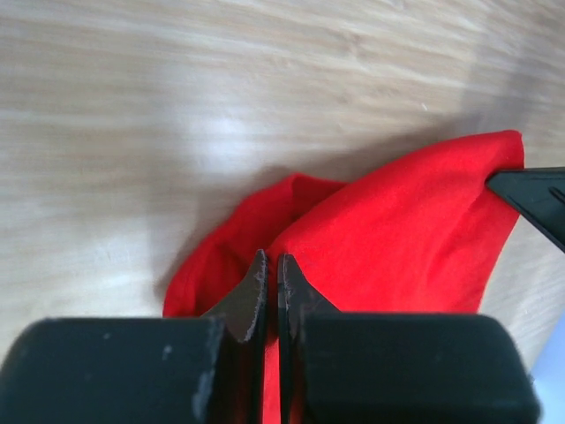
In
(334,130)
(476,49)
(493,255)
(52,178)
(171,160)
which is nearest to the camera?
(52,178)

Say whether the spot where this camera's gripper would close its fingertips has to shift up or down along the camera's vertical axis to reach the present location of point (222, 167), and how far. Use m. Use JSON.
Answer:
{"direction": "up", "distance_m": 0.040}

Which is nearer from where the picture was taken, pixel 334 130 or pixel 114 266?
pixel 114 266

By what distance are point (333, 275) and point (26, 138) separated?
6.00 inches

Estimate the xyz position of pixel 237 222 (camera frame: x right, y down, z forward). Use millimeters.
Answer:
(-23, 4, 175)

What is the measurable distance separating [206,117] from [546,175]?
22.0 centimetres

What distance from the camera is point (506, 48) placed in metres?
0.24

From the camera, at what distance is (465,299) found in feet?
0.93

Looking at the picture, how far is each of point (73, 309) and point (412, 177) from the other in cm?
18.9

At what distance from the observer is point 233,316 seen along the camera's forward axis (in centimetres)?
7.9

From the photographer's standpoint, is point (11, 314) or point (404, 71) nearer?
point (11, 314)

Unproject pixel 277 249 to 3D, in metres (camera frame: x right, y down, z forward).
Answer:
(-0.003, 0.016, 0.153)

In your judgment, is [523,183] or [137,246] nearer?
[137,246]

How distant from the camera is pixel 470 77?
234 millimetres

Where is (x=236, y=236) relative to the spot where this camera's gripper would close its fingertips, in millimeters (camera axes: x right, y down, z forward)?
(-20, -7, 25)

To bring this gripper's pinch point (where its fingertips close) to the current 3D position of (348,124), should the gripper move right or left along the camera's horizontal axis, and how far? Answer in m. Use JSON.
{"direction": "right", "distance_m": 0.040}

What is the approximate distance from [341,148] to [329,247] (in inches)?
2.29

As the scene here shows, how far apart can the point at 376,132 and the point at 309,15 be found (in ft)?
0.26

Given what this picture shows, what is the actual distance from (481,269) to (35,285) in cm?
29.3

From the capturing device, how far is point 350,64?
18.0 cm

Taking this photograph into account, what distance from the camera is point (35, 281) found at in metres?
0.14

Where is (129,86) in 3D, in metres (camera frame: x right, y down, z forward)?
(-0.059, -0.049, 0.133)

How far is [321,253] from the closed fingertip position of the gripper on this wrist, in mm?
39

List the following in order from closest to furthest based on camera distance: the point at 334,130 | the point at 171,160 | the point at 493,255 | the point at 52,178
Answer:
the point at 52,178, the point at 171,160, the point at 334,130, the point at 493,255

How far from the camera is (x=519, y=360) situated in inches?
1.26

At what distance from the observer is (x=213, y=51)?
143mm

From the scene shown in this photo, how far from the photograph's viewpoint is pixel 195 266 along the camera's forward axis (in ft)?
0.55
